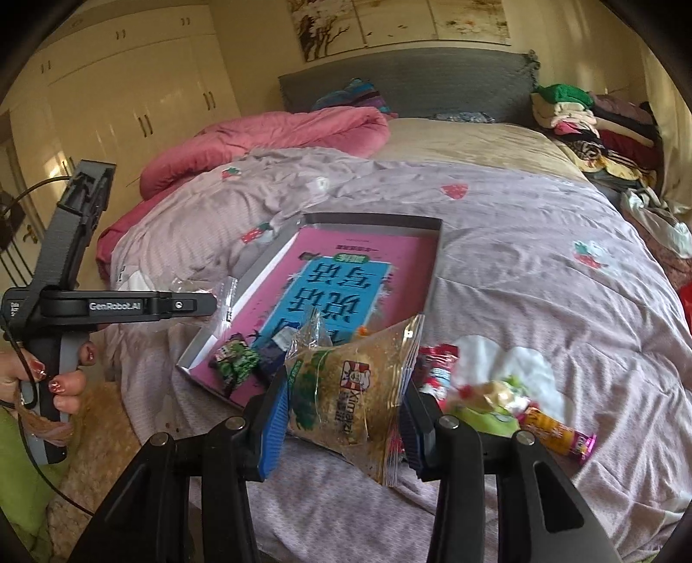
Pixel x=527, y=342 and the lilac quilt near x=540, y=269: which is further from the camera?
The lilac quilt near x=540, y=269
ok so pixel x=502, y=133 and pixel x=366, y=102, which one is further away from the camera in this shot
Pixel x=366, y=102
Camera distance of pixel x=373, y=146 in cm?
82.1 cm
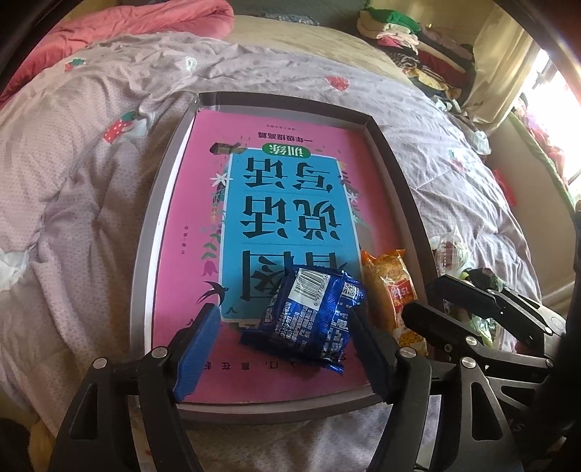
The shallow grey box near x=385, y=158 and pixel x=316, y=398: which is further from the camera?
The shallow grey box near x=385, y=158
ok so the blue snack packet near x=308, y=320 and pixel x=438, y=125, which one is further away from the camera in this shot
Pixel x=438, y=125
Camera distance of the orange packet near x=395, y=291 in cm?
15.0 cm
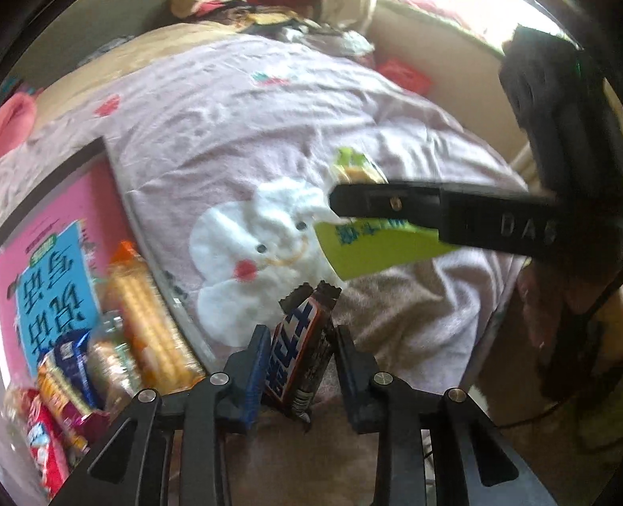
The grey-rimmed tray near x=149, y=251 and the dark chocolate bar near x=298, y=354: which is further from the camera?
The grey-rimmed tray
ok so pixel x=437, y=335 and pixel x=358, y=125, which one is further away from the camera in this shot
Pixel x=358, y=125
Camera distance of pixel x=177, y=231 in cm?
16.2 cm
